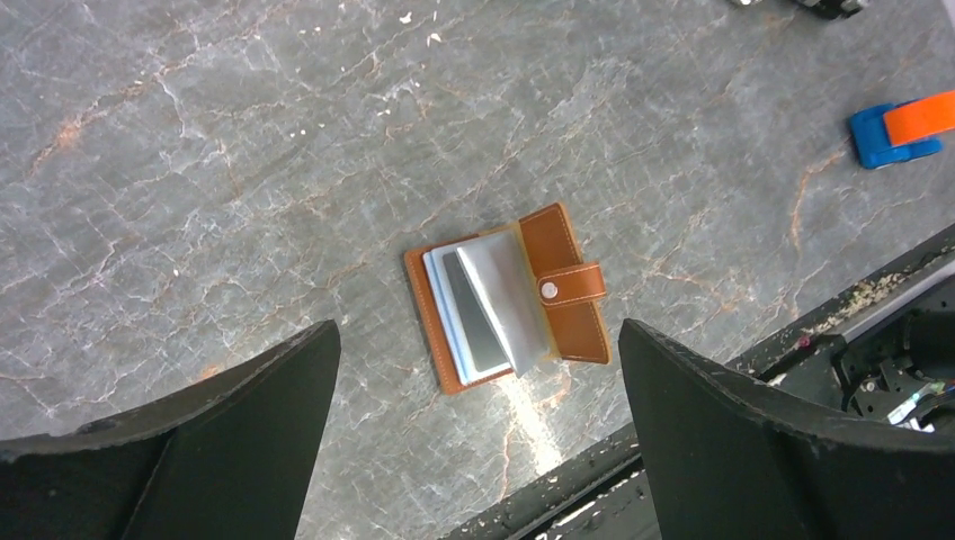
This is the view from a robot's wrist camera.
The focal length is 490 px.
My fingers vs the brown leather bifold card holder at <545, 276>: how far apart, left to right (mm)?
The left-right offset of the brown leather bifold card holder at <545, 276> with respect to the end effector is 42 millimetres to the right.
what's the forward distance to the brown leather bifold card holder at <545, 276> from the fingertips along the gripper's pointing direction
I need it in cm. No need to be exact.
To be level with the brown leather bifold card holder at <545, 276>, the gripper must still advance 12 centimetres.
